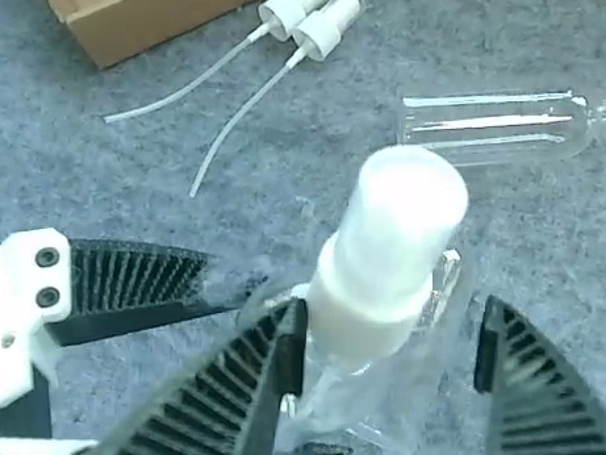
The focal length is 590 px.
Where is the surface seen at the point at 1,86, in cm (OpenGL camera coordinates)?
(-17.2, 8.1, -35.4)

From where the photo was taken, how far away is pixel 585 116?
29.8 cm

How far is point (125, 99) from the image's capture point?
33.9cm

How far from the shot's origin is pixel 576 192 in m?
0.28

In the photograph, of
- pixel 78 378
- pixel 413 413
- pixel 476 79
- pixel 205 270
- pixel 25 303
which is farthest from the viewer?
pixel 476 79

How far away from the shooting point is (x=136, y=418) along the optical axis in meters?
0.09

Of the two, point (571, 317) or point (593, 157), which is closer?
point (571, 317)

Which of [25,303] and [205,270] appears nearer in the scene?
[25,303]

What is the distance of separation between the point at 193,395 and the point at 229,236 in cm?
21.0

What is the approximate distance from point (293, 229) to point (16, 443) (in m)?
0.18

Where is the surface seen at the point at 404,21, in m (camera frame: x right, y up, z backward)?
(0.058, 0.119, -0.335)

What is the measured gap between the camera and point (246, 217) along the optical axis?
0.993ft

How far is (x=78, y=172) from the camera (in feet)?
1.07

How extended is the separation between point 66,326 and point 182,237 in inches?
6.11

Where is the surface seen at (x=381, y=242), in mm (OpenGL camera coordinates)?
(14, -3, -101)

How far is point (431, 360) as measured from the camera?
0.867 ft

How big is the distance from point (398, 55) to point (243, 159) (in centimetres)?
10.5

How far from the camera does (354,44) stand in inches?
13.16

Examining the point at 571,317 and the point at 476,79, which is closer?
the point at 571,317

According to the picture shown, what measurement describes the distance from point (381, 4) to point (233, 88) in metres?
0.10

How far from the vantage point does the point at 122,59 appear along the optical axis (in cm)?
34.7

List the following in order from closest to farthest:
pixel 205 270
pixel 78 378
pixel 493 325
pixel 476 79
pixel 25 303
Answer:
1. pixel 493 325
2. pixel 25 303
3. pixel 205 270
4. pixel 78 378
5. pixel 476 79

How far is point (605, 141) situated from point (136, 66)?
26.1 centimetres
